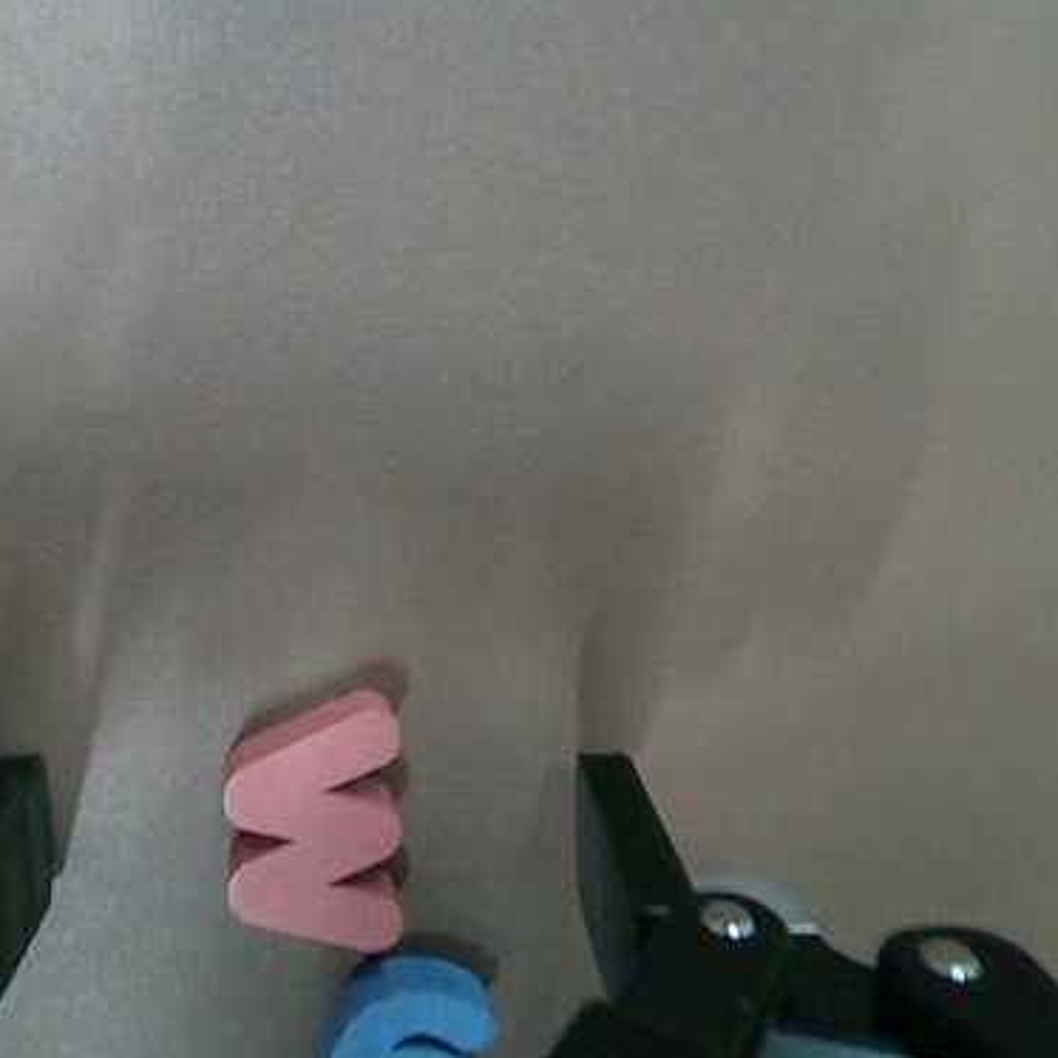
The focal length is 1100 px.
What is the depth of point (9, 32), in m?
0.13
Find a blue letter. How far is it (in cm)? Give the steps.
Location: (415, 1016)
Edges: (333, 1006), (494, 1006)
Size in the image = 494 - 333 = 161 px
Actual size ~ 2.3 cm
Distance from the camera = focal length * actual size / size in the image = 1100 * 2.3 / 161 = 15.7 cm
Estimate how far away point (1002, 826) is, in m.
0.18
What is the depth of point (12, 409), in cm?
14.1
